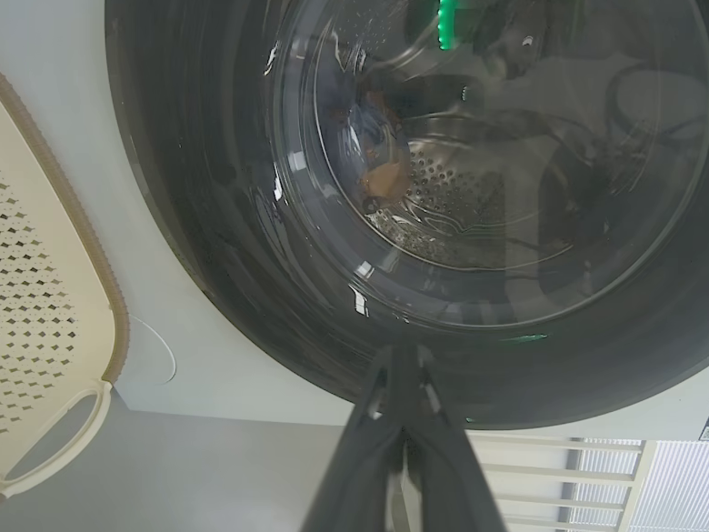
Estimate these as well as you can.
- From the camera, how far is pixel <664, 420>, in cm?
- about 37 cm
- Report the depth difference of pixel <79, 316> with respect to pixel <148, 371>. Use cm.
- about -9 cm
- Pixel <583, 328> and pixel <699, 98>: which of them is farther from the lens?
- pixel <583, 328>
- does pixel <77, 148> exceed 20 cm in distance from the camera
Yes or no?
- yes
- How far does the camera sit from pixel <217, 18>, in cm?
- about 27 cm
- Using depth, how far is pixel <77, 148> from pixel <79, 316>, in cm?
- about 15 cm
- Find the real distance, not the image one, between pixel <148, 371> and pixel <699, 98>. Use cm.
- about 56 cm
